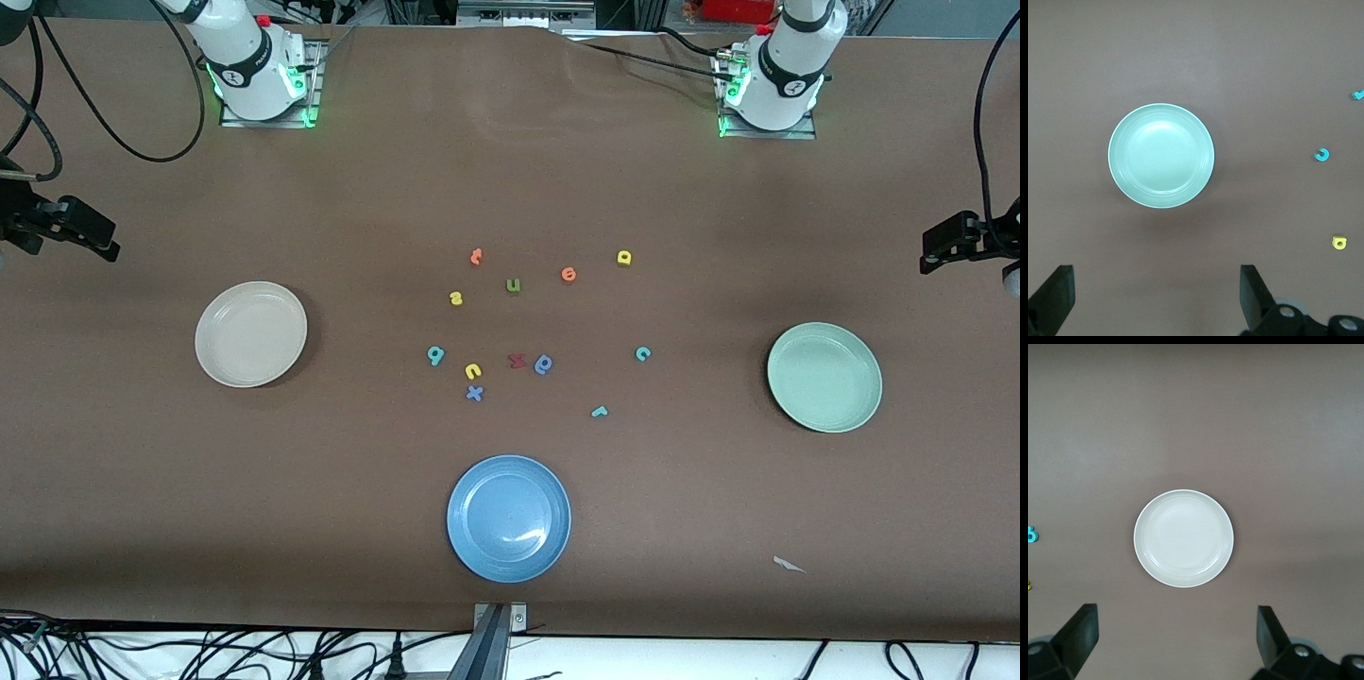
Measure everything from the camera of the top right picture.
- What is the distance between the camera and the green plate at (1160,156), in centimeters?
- approx. 54.4 centimeters
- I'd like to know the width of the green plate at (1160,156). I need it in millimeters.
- approx. 199 millimeters
